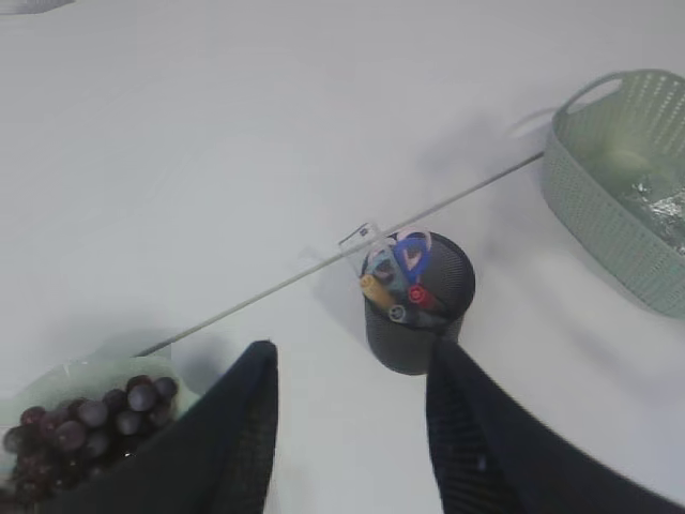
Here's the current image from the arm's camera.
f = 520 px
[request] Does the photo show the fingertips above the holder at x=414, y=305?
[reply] no
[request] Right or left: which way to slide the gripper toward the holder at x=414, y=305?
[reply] right
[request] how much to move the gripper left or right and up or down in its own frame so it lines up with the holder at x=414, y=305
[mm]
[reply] right: 46 millimeters / down: 103 millimeters
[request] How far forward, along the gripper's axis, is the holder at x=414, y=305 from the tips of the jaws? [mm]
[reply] 227 millimeters
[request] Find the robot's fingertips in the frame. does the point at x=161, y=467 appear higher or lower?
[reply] lower
